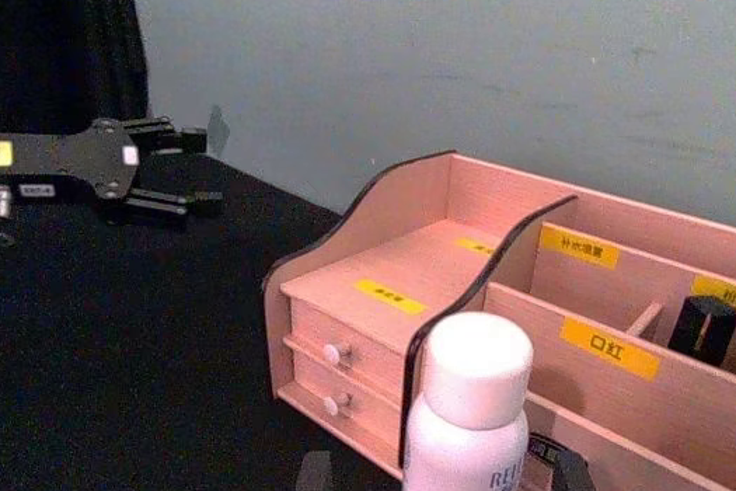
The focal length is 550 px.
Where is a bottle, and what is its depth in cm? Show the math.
Pixel: (468, 432)
Opposite edges: (407, 445), (524, 455)
Size in pixels = sqrt((524 - 407)**2 + (455 - 445)**2) = 117 px
Actual size ~ 4.1 cm
Distance from the camera = focal length * actual size / size in pixels = 550 * 4.1 / 117 = 19.3 cm
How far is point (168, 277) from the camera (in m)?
0.510
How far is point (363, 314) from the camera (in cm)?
31.3
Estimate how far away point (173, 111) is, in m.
0.900
